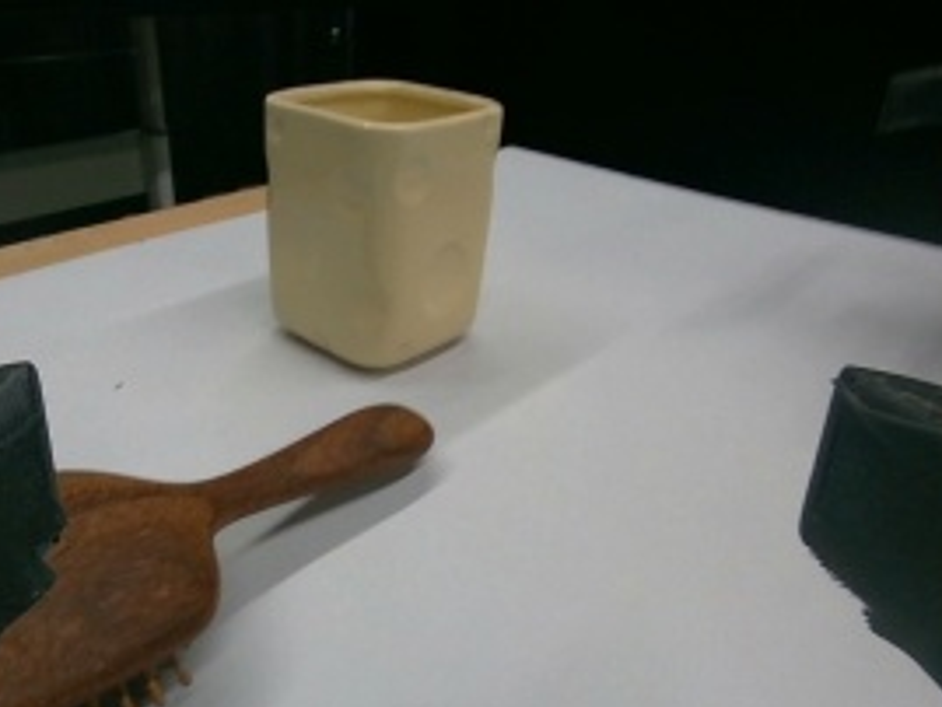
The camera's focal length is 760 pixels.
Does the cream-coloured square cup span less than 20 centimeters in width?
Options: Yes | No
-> Yes
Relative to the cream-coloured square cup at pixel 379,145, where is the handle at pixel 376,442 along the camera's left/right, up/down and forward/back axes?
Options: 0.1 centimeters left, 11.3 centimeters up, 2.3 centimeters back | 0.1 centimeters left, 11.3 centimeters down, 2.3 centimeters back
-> 0.1 centimeters left, 11.3 centimeters down, 2.3 centimeters back
